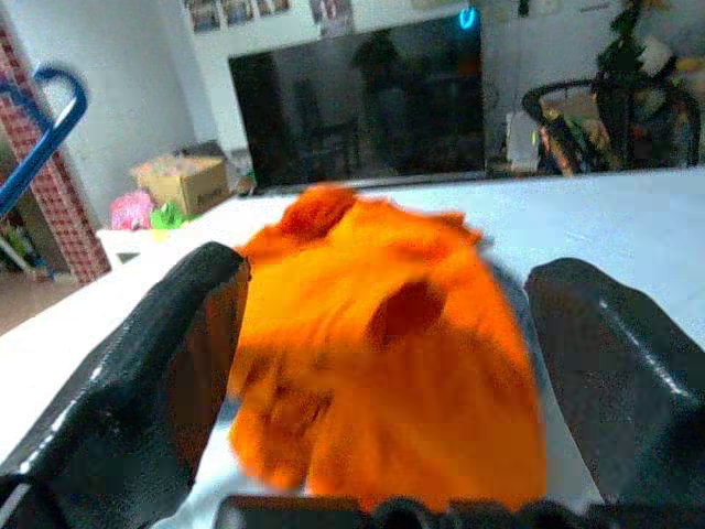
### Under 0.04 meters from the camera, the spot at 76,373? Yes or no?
no

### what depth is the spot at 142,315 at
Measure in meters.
The camera is 0.069 meters from the spot at 142,315.

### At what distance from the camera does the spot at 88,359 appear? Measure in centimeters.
I'd estimate 6.4 centimeters.

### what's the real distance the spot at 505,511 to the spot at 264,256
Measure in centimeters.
About 31.1 centimeters.

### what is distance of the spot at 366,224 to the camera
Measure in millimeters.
It's about 348 millimeters away.

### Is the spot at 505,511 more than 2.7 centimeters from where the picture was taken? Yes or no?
yes

